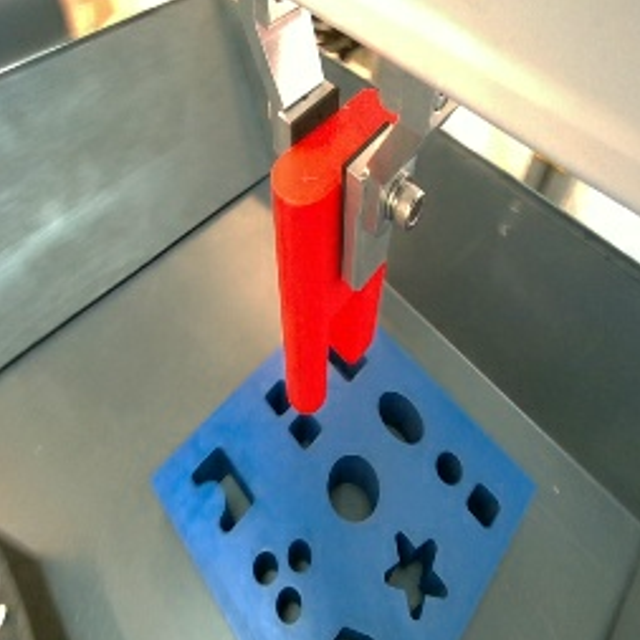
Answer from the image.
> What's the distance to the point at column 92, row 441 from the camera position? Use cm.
39.1
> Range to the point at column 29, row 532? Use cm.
35.0
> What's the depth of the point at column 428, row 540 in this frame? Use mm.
312
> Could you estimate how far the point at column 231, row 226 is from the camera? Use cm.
53.9
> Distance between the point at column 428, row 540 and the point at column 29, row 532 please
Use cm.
35.2
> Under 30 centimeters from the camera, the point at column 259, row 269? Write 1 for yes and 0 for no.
0
